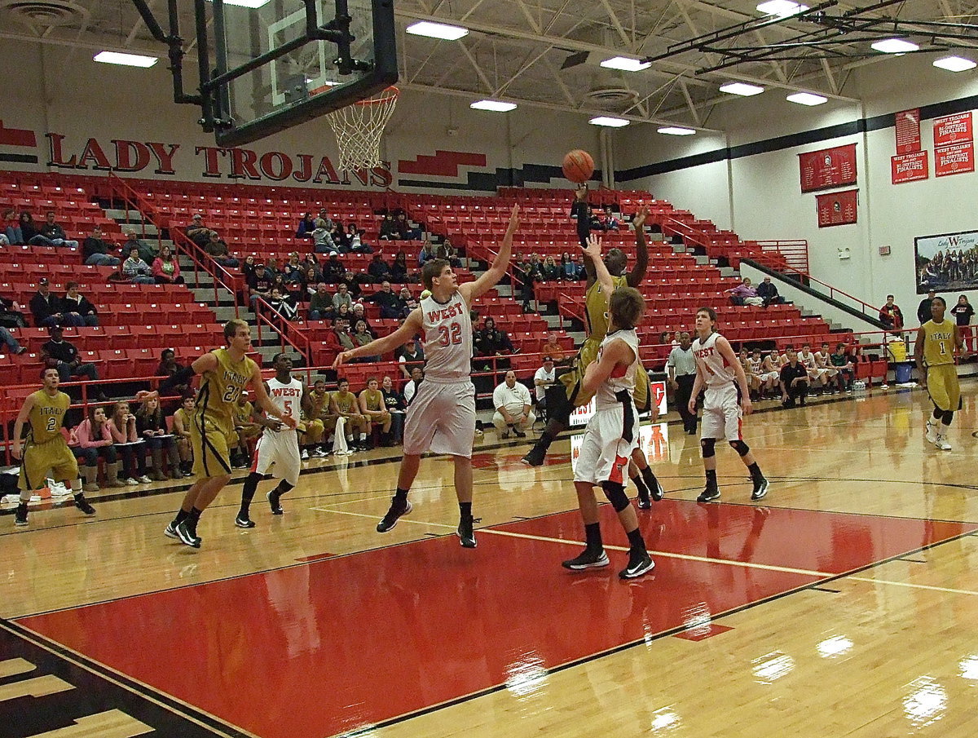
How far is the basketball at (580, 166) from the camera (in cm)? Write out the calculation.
Opposite edges: (578, 149), (578, 184)
Actual size ≈ 27.4 cm
Size in pixels = 184 - 149 = 35 px
Focal length ≈ 990 px
Distance from the camera = focal length × actual size / size in pixels = 990 × 27.4 / 35 = 775.0 cm
